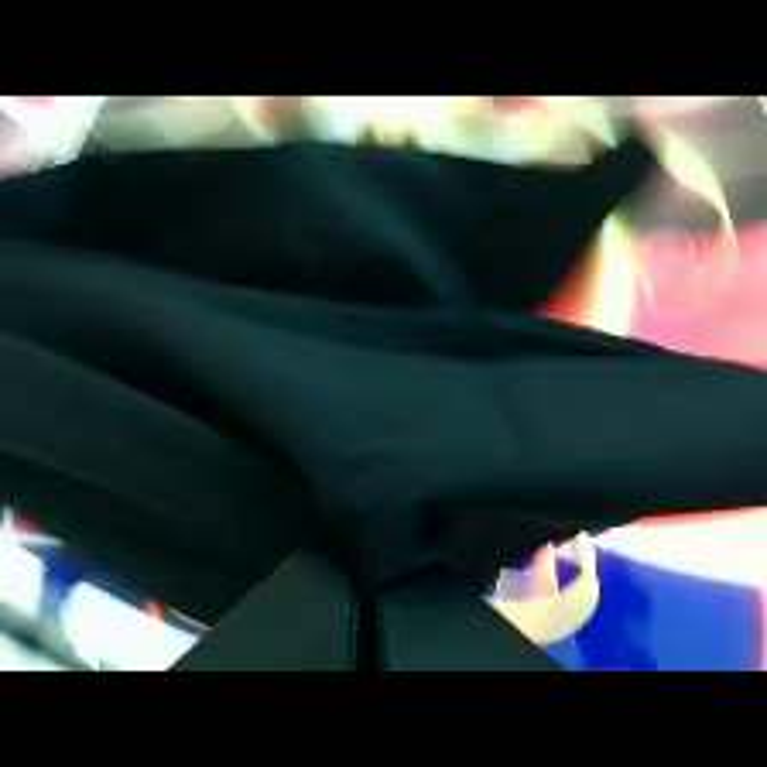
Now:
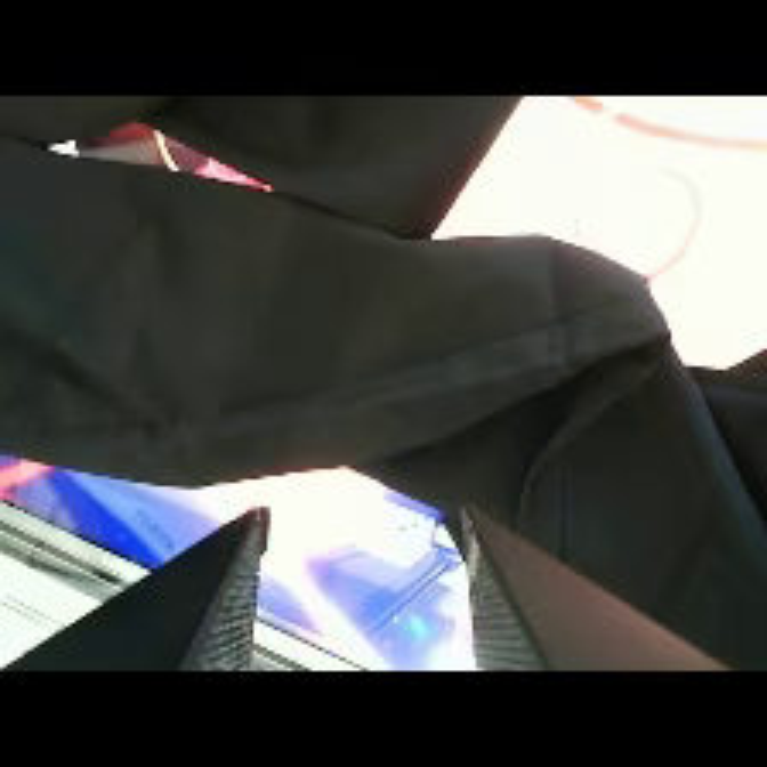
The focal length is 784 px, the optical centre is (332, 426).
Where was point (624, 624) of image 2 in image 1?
on the gripper
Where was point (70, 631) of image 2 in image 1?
on the gripper
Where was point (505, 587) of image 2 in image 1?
on the gripper
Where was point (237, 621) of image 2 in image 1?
on the gripper
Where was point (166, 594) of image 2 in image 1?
on the gripper
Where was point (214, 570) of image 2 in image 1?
on the gripper
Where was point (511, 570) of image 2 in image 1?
on the gripper
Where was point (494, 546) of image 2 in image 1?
on the gripper
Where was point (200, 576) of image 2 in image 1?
on the gripper
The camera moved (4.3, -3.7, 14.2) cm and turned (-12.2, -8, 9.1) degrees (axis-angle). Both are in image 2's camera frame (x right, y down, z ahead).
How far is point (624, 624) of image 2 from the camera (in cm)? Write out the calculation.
Same point in image 1: it moves with the camera, so can't triangulate
Depth by eye ≈ 11.3 cm
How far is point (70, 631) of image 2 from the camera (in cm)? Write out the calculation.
Same point in image 1: it moves with the camera, so can't triangulate
Depth by eye ≈ 10.9 cm
